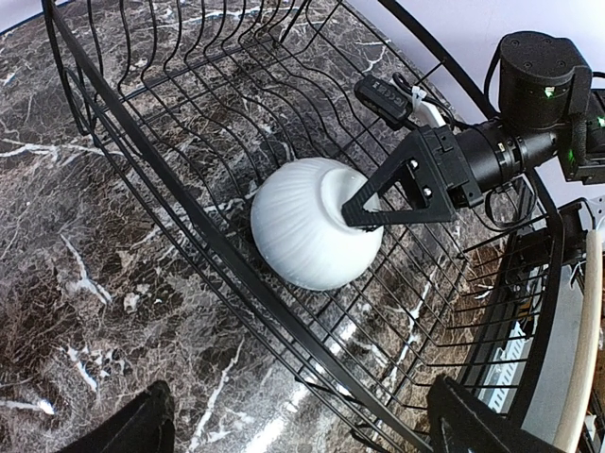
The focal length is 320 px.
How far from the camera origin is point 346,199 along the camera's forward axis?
242 millimetres

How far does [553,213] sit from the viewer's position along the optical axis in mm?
286

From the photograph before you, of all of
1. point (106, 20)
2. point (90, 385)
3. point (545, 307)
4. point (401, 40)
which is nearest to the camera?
point (90, 385)

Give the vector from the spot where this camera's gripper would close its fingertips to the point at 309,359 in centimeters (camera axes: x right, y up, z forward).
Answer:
(1.1, -6.3, 18.0)

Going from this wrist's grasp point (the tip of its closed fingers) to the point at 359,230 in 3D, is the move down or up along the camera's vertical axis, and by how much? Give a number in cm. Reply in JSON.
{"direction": "up", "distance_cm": 5.2}

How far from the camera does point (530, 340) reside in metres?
0.43

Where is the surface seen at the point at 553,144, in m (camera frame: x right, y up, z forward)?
(0.222, 0.071, 0.210)

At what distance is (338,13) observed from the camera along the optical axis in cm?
50.0

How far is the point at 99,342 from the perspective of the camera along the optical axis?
0.691 ft

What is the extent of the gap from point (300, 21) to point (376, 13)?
239 millimetres

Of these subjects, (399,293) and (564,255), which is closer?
(399,293)

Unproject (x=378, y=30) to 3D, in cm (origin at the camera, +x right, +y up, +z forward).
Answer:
(16.5, 38.6, 54.1)

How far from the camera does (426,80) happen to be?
0.55 metres

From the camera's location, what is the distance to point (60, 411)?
17.7 cm

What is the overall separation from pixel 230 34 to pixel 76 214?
29.8 centimetres

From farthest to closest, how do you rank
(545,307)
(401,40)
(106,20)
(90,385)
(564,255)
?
(401,40), (564,255), (106,20), (545,307), (90,385)

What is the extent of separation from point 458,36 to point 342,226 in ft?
1.77

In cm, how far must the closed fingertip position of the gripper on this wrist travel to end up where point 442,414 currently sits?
4.4

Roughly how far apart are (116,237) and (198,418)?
16.3 centimetres

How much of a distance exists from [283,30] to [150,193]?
0.32m

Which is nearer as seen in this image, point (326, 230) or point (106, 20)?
point (326, 230)

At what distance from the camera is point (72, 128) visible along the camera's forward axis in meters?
0.25

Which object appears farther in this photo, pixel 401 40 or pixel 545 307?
pixel 401 40

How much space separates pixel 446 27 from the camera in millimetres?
505

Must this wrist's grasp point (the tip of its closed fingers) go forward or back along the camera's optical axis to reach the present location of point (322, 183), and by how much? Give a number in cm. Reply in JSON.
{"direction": "forward", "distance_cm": 14.3}

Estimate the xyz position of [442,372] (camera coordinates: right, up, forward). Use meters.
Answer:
(0.178, -0.174, 0.335)

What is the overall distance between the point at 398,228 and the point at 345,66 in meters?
0.26
